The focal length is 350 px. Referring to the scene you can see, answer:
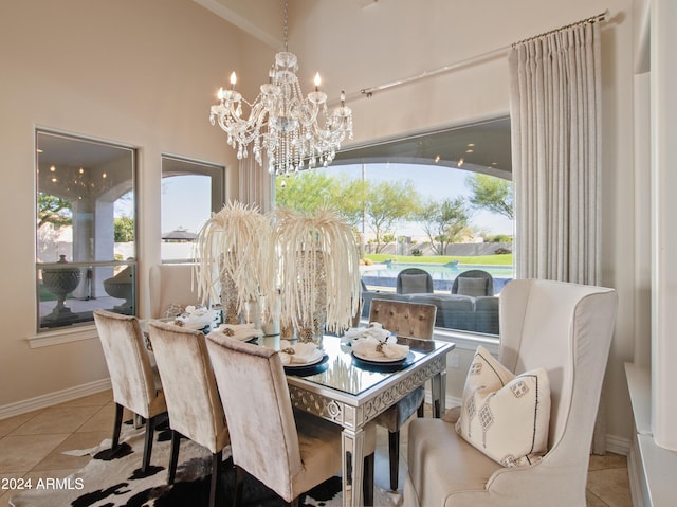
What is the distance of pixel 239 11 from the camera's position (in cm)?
357

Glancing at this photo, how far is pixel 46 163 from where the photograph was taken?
317 centimetres

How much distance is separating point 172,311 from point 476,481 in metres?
2.62

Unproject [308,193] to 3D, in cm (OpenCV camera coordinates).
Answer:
(-38, -77, 448)

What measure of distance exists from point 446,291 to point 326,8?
11.0 ft

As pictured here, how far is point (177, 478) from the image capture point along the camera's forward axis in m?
2.03

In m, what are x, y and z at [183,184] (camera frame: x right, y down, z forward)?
(-1.90, -0.84, 4.32)

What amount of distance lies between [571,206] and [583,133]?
1.60ft

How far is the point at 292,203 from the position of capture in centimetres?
457

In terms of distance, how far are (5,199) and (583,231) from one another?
14.5ft

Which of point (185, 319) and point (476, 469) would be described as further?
point (185, 319)

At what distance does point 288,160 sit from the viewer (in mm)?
2986

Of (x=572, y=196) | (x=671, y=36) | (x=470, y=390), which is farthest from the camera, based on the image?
(x=572, y=196)

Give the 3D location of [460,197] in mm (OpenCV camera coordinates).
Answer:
(1119, -513, 3223)

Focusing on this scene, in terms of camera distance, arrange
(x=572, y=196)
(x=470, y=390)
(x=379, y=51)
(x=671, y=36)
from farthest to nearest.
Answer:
(x=379, y=51) → (x=572, y=196) → (x=470, y=390) → (x=671, y=36)

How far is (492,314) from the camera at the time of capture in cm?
303

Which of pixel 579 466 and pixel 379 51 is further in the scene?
pixel 379 51

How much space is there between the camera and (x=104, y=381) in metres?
3.51

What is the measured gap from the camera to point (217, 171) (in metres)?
4.70

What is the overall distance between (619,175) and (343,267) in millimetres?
1995

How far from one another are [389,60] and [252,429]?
340 cm

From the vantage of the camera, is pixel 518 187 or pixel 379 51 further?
pixel 379 51

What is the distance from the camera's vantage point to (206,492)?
1.92 metres
